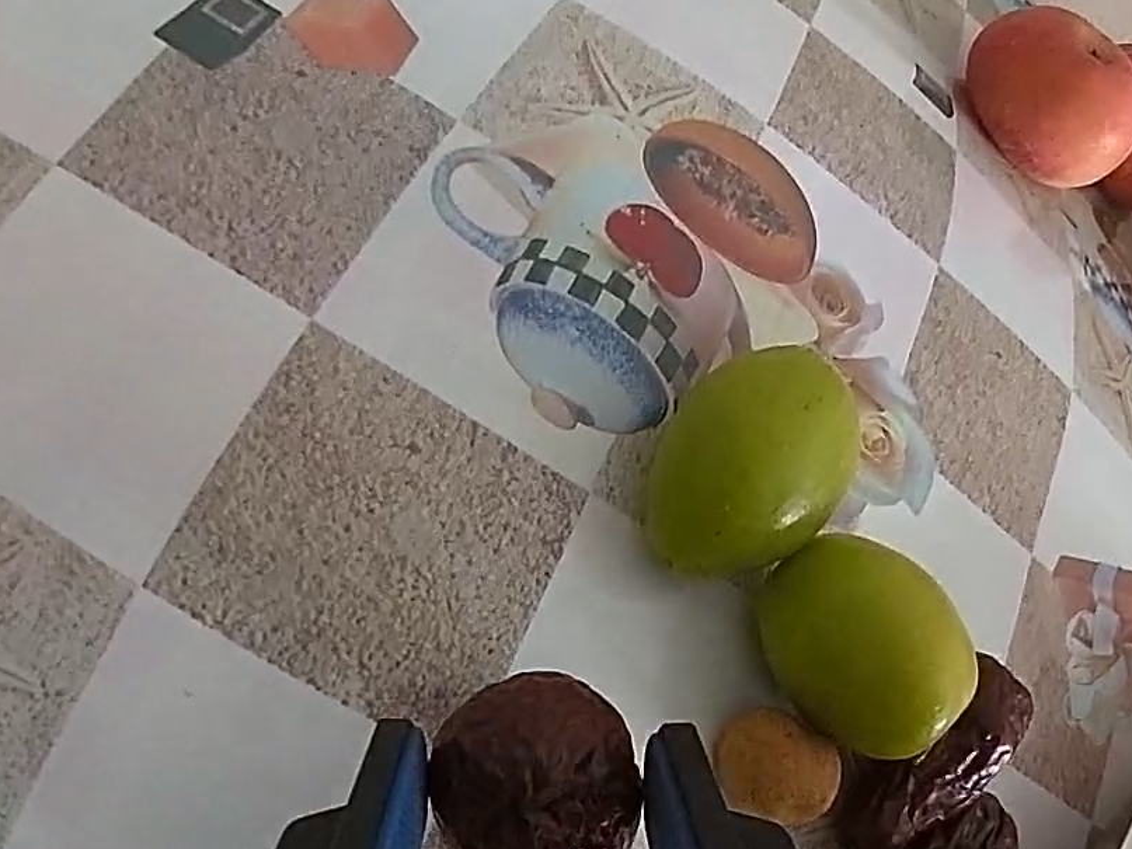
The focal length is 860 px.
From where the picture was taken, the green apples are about 15.6 centimeters away.
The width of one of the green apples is 3.8 centimeters.
